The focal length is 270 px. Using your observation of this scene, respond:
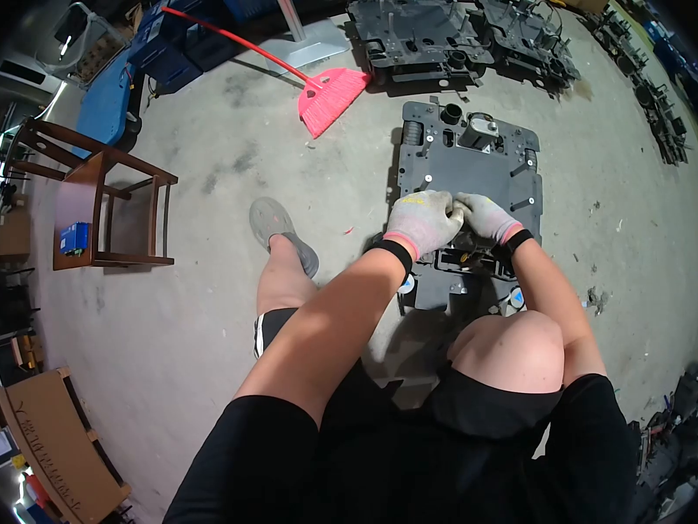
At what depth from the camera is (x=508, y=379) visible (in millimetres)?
253

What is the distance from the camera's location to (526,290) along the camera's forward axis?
1.267 feet

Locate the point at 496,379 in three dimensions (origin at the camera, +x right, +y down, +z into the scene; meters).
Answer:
(0.179, 0.138, 0.264)

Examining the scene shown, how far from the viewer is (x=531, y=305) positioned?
0.376 meters

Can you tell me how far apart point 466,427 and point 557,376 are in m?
0.137

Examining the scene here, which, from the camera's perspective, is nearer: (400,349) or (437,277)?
(437,277)

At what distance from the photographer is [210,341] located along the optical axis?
86.3 cm

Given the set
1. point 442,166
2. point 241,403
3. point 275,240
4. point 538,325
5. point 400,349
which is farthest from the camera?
point 400,349

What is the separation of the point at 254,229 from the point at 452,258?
0.587m

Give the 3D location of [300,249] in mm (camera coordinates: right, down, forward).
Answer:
(-139, -36, 766)

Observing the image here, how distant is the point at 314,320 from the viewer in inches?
10.59

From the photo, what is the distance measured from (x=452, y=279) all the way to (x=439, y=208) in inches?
13.13

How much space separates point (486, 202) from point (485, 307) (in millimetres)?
330

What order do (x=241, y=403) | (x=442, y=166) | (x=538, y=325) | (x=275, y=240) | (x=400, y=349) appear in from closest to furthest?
(x=241, y=403) → (x=538, y=325) → (x=442, y=166) → (x=275, y=240) → (x=400, y=349)

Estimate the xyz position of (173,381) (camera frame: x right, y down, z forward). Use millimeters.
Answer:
(-740, 489, 861)

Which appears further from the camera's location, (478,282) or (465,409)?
(478,282)

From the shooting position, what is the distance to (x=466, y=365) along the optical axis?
0.329 metres

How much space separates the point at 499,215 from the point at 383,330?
519mm

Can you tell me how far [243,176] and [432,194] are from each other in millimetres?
708

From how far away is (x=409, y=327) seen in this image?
80.5cm

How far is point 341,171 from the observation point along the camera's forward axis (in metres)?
0.823

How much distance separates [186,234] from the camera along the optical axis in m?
0.871
